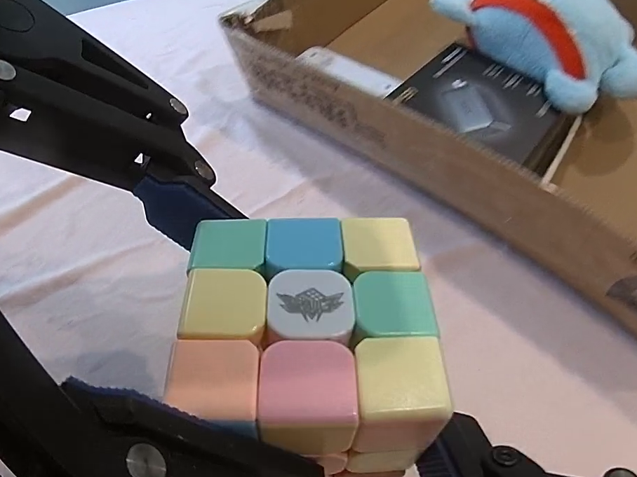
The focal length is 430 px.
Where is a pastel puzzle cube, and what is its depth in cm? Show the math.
Location: (307, 346)
Edge pixels: (172, 354), (441, 354)
Size in the image = 441 − 172 = 269 px
Real size ≈ 5.5 cm
Depth = focal length × real size / size in the image = 430 × 5.5 / 269 = 8.8 cm
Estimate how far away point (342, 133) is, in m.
0.305
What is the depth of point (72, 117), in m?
0.091
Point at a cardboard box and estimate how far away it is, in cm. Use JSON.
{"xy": [600, 200], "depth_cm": 26.3}
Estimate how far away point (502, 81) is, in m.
0.259
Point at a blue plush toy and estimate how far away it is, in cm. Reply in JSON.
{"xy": [556, 29], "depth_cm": 22.8}
